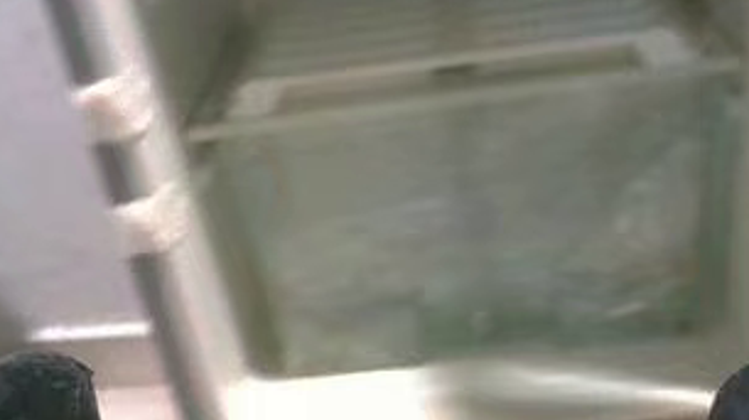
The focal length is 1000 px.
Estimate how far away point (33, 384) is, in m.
0.087
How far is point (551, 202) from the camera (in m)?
0.739
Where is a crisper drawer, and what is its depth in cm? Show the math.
Location: (448, 227)
Edges: (219, 248), (723, 199)
Size in the image = sqrt((723 - 219)**2 + (248 - 199)**2) = 506 px
Actual size ~ 37.5 cm
Distance from the camera = focal length * actual size / size in the image = 1000 * 37.5 / 506 = 74.1 cm
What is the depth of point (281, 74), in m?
0.709
